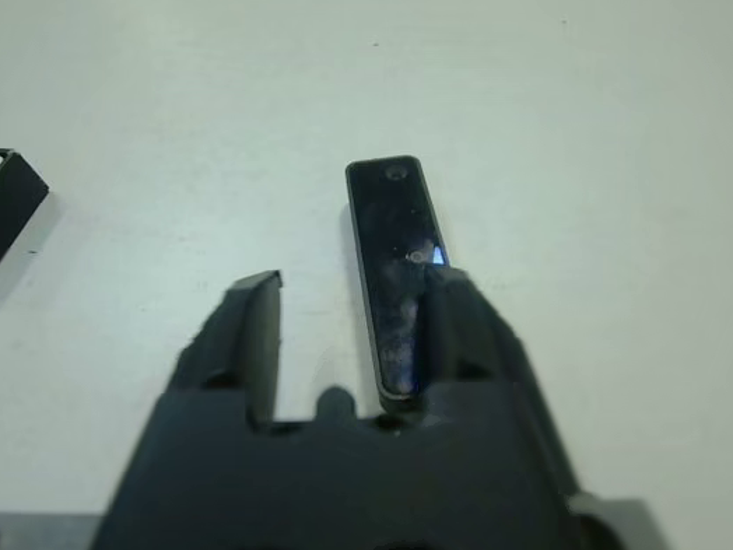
The distance from the camera to the surface at (7,315) comes out to 5 inches.
From the camera's viewpoint, the farther of the surface at (121,107) and the surface at (526,160) is the surface at (121,107).
The photo places the surface at (3,45) at a depth of 10 inches.
In this photo, of the surface at (656,410) and the surface at (474,230), the more distant one is the surface at (474,230).
Measured from the camera, the surface at (281,93) is 8 inches away.
